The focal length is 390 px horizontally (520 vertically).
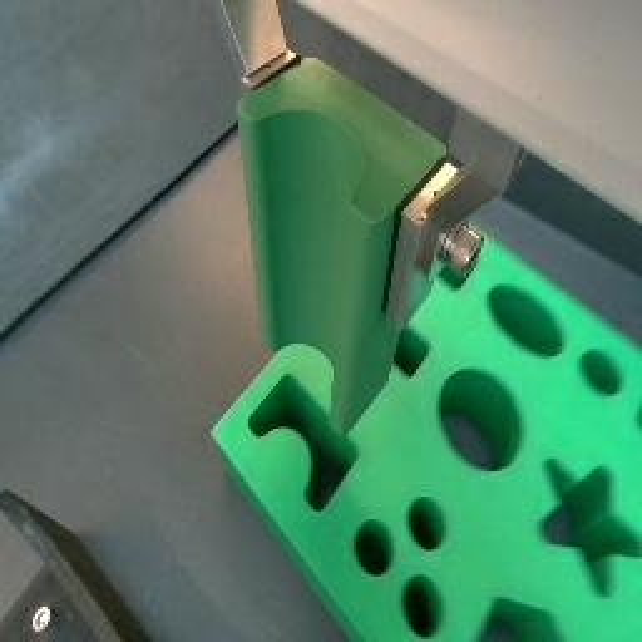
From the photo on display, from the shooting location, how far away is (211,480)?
0.897 ft

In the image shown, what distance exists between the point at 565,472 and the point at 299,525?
0.16m

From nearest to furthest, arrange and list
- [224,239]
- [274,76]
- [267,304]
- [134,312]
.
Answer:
1. [274,76]
2. [267,304]
3. [134,312]
4. [224,239]

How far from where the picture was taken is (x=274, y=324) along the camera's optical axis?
0.18 meters

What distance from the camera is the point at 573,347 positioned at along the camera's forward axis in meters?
0.27

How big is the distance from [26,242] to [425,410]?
1.120 ft

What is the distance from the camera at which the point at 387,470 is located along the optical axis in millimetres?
228

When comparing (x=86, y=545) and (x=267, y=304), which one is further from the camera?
(x=86, y=545)

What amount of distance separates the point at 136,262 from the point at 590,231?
0.43 m

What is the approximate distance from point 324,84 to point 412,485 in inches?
6.64

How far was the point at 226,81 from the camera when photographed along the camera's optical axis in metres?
0.46

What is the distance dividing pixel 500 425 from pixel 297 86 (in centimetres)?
22.2

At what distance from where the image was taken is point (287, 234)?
15.3 cm

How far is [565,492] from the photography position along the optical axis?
0.24m

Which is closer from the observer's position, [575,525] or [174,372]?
[575,525]

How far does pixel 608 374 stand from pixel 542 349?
4.1cm

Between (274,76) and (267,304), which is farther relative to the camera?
(267,304)

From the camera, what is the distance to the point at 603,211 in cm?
35.7

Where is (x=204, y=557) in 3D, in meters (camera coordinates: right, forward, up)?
(-0.071, 0.251, -0.115)

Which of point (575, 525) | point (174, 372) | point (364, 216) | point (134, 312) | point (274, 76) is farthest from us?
point (134, 312)

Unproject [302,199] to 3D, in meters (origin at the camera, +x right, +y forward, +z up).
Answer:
(-0.004, 0.142, 0.033)

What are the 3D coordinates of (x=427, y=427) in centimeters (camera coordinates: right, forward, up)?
(7.0, 24.0, -4.9)

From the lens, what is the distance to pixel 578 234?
0.38m
